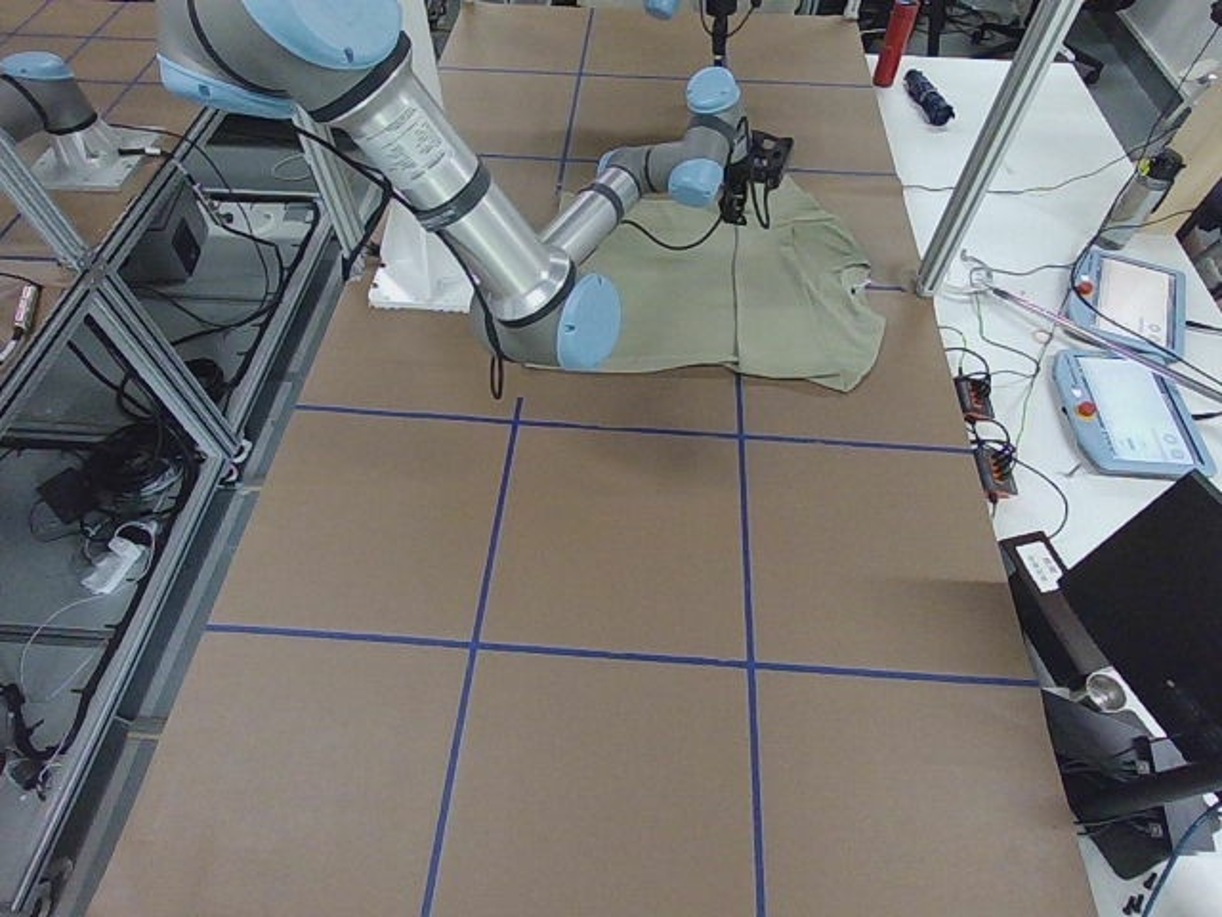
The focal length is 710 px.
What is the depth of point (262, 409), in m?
2.287
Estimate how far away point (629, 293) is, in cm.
144.5
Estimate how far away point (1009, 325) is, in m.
1.539
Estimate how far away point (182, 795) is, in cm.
91.1
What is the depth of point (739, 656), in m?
1.013
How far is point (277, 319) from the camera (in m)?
2.423
